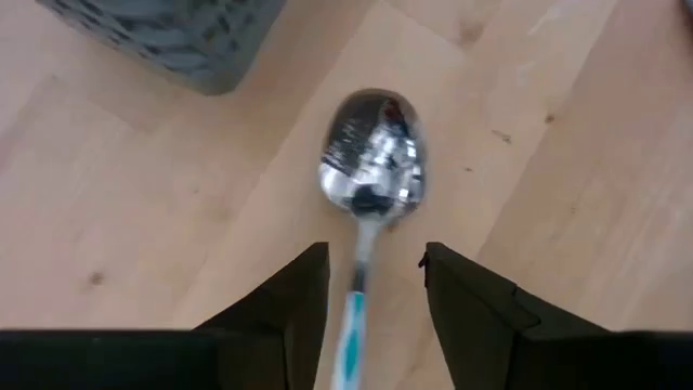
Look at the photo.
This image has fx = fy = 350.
(1) Is point (457, 285) nearer to the point the photo was taken from than point (632, 277)?
Solution: yes
(2) Is point (488, 361) nearer to the point the photo was taken from than point (49, 298)?
Solution: yes
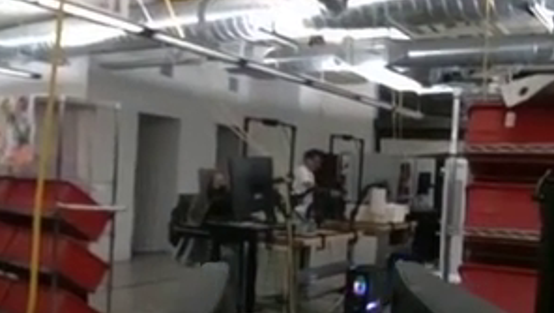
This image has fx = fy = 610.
(3) Is point (51, 246) nearer to the point the photo was taken from than point (289, 96)?
Solution: yes
(4) Is point (96, 167) nearer to the point the photo was taken from than point (199, 124)?
Solution: yes
